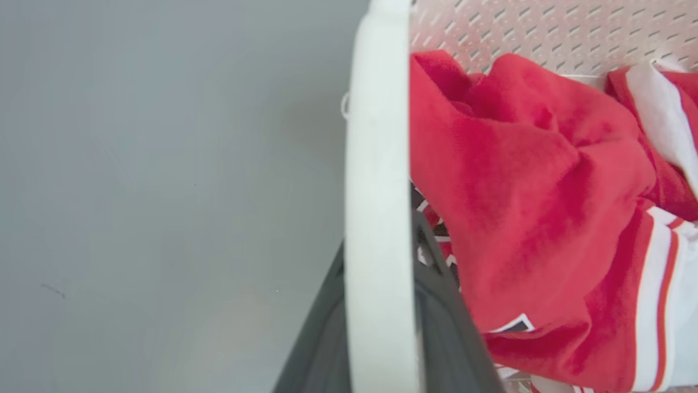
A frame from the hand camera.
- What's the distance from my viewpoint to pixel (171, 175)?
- Approx. 24.0 cm
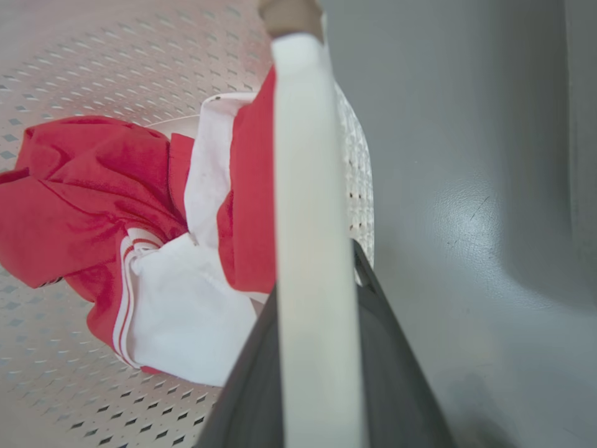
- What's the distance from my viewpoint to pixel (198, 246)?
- Approx. 17.5 cm
